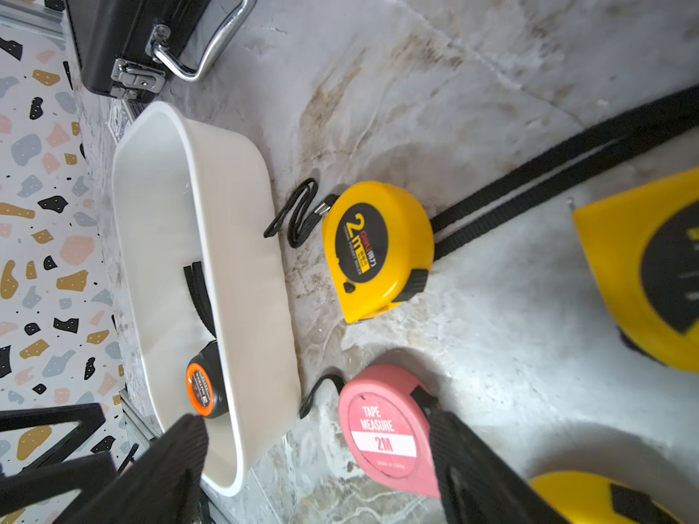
Operator: What is the distance between the camera and the point at [639, 163]?
Robot: around 0.106 meters
Operator: Depth to the point at [657, 113], please.
Robot: around 0.099 meters
Operator: How far back from the lens is the point at [652, 387]?
Robot: around 0.113 meters
Operator: how far away is the point at [274, 265] from the camera in this shot
Robot: around 0.204 meters
Operator: Is the point at [170, 409] in excess of 0.6 meters from the lens?
Robot: nope
Operator: Tell me the distance from the camera to the point at [475, 501].
Robot: around 0.080 meters
